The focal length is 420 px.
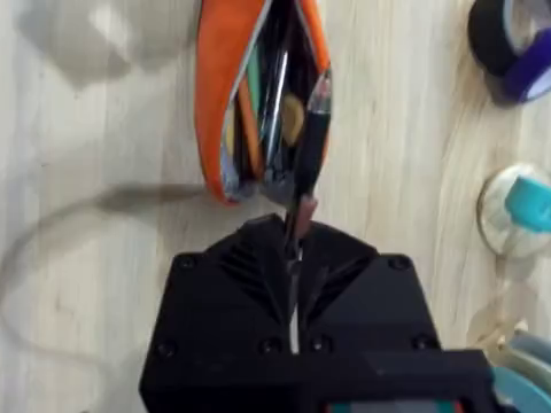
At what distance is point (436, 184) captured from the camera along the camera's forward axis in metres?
0.422

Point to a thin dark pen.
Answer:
[305, 149]

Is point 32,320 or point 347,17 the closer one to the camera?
point 32,320

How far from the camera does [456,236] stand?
432mm

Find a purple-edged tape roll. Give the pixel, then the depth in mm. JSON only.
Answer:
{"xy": [533, 46], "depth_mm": 359}

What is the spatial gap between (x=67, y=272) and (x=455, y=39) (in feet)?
1.375

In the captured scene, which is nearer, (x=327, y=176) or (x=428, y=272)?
(x=327, y=176)

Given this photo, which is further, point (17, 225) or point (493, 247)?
point (493, 247)

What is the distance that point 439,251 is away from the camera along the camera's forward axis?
0.429 metres

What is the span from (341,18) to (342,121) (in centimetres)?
9.4

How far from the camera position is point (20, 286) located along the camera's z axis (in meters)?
0.342

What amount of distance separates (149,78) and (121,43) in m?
0.035

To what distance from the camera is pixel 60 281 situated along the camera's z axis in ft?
1.142

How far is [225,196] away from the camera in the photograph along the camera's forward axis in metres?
0.314

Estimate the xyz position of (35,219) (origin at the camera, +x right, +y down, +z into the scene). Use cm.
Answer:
(-19.1, 1.0, 34.0)

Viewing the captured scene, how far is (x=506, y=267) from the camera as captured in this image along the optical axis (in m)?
0.450

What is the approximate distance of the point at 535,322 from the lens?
465 mm

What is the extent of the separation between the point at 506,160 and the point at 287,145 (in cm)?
25.3

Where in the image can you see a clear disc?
[497, 224]

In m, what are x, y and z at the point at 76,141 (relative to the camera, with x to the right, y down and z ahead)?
(-0.160, -0.052, 0.342)
